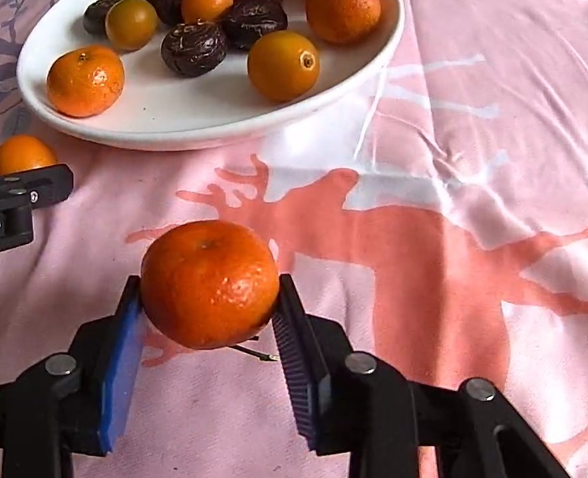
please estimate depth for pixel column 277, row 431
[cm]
13.4cm
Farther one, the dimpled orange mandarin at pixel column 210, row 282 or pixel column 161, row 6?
Pixel column 161, row 6
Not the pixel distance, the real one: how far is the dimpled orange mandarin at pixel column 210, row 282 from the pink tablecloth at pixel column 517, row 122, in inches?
7.6in
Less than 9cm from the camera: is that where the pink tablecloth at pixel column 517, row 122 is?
Nope
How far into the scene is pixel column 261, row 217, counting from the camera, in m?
0.179m
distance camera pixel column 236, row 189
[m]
0.187m
